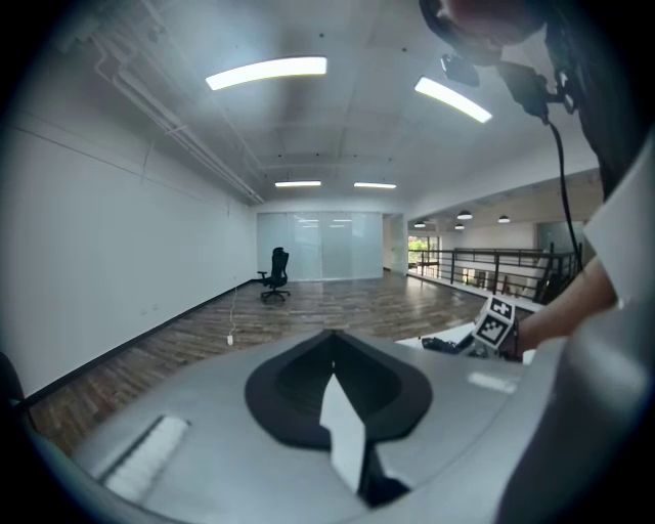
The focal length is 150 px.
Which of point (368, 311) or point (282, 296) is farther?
point (282, 296)

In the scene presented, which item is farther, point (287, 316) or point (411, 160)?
point (411, 160)

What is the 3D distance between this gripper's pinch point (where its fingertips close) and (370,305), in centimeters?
277.2

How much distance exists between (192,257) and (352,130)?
12.885 ft

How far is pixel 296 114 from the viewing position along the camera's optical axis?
215.2 centimetres

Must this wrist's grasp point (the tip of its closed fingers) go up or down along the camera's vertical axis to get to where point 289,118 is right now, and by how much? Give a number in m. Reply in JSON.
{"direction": "up", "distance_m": 2.595}

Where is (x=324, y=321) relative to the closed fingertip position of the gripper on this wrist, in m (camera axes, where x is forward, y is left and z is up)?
(2.011, 0.043, -0.883)

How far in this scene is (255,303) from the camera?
2772 millimetres

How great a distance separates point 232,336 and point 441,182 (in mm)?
5332

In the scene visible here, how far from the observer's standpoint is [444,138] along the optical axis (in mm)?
2408

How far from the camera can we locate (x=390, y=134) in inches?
106.68

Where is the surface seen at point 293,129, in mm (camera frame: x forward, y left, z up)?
(2569, 689, 2577)

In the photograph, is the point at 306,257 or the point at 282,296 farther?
the point at 306,257

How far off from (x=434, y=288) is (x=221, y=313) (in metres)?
4.581

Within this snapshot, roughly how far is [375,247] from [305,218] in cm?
238.3

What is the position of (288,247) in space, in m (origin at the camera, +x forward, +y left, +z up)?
(4.597, 1.190, 0.294)

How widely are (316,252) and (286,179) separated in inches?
98.24

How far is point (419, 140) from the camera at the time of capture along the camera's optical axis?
2.727 metres

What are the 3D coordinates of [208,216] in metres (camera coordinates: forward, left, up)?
(2.566, 2.350, 0.798)

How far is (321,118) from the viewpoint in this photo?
2.311 meters

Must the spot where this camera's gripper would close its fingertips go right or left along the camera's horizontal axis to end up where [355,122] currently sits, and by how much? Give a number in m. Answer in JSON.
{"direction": "right", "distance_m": 0.543}

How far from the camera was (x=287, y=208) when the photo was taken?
14.946ft

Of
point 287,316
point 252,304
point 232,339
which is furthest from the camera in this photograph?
point 252,304

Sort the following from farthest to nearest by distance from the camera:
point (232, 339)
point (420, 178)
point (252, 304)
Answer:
point (420, 178) → point (252, 304) → point (232, 339)

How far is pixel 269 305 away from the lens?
270.7 centimetres

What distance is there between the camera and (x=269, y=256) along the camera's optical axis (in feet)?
14.923

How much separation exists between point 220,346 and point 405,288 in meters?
3.791
